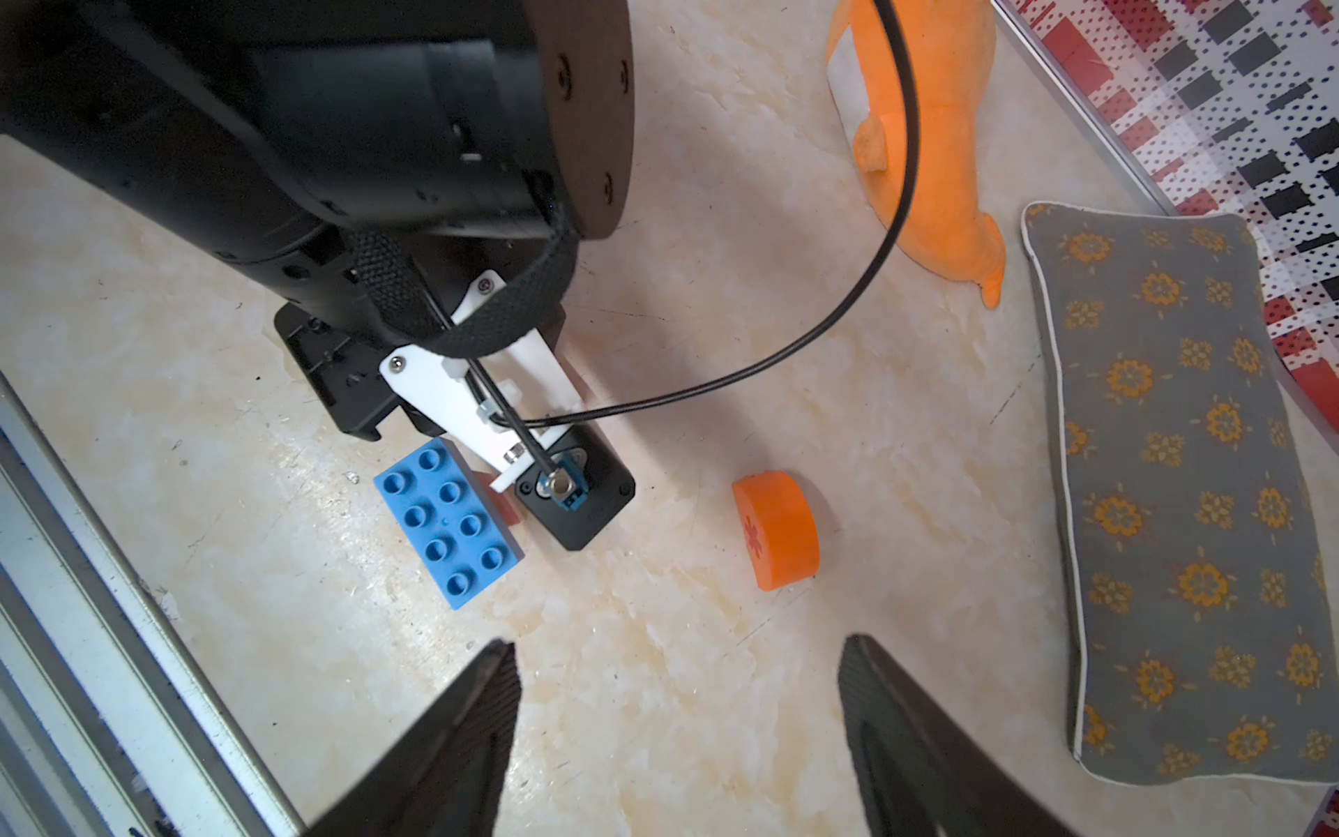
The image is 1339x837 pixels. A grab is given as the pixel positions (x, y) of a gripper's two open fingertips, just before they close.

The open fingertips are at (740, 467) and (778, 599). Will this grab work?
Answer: Yes

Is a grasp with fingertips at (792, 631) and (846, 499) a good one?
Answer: No

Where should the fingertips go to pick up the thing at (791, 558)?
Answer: [[741, 599], [799, 470]]

